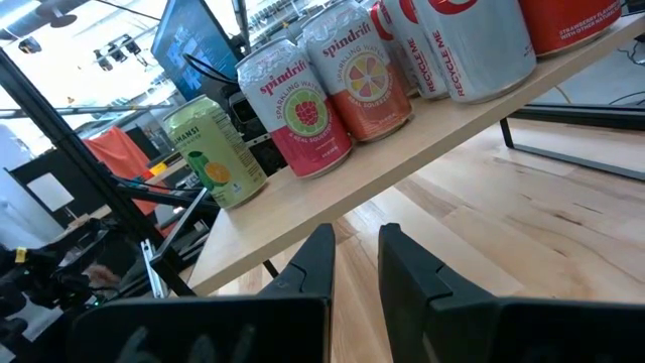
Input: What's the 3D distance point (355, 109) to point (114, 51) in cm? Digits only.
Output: 500.9
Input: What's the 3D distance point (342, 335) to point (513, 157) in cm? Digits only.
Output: 32.6
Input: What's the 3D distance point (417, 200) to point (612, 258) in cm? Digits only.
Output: 24.3
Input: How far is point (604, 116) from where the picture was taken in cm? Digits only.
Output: 40.3
